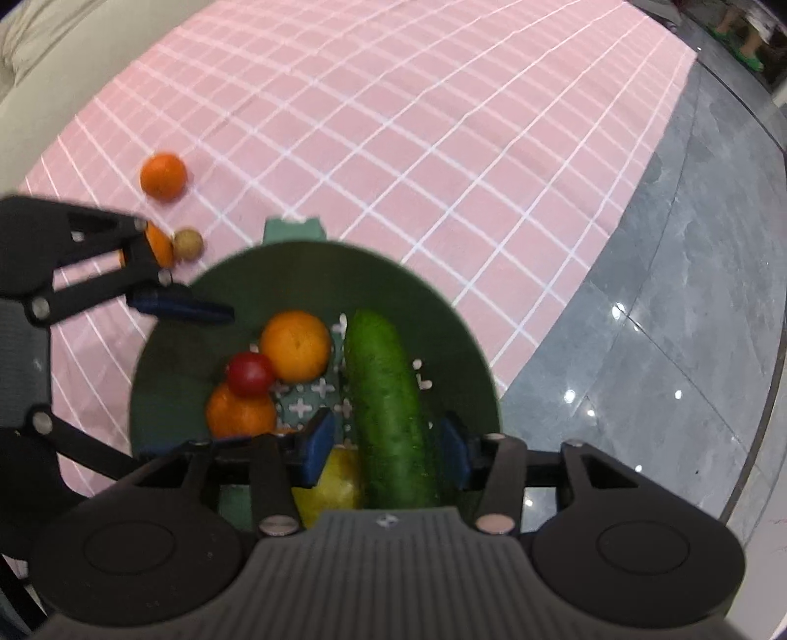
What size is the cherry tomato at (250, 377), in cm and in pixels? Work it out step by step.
Actual size ≈ 2.6 cm
Edges: (248, 351), (252, 396)
Apparent size = sqrt((252 - 248)^2 + (396 - 351)^2) = 45 px
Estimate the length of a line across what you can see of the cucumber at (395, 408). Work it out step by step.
Actual size ≈ 3.4 cm
Edges: (353, 414), (419, 405)
Apparent size = sqrt((419 - 353)^2 + (414 - 405)^2) = 67 px
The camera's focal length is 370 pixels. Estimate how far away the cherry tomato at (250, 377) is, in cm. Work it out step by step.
Depth = focal length * actual size / apparent size = 370 * 2.6 / 45 = 21.4 cm
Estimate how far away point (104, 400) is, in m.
0.236
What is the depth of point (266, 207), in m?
0.263
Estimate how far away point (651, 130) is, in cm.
28.2
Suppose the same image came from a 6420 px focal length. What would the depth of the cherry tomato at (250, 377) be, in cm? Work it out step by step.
Depth = focal length * actual size / apparent size = 6420 * 2.6 / 45 = 370.9 cm
